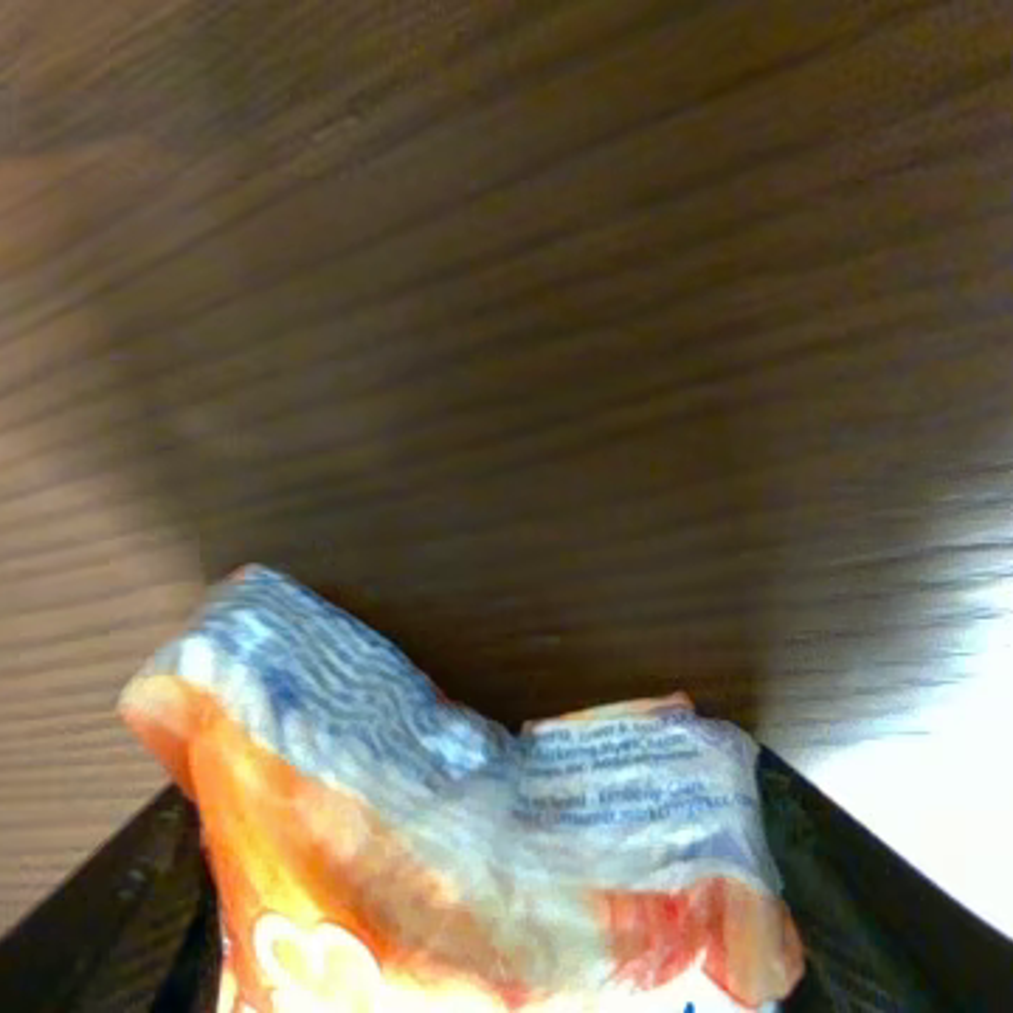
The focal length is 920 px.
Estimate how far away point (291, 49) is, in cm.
7.1
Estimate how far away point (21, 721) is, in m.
0.13
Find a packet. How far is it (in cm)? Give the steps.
Pixel: (474, 870)
Endpoints: (184, 789), (755, 789)
Size in pixels = 755 - 184 = 571 px
True size: about 5.3 cm
Depth = focal length * true size / size in pixels = 920 * 5.3 / 571 = 8.5 cm
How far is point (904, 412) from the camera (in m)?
0.07
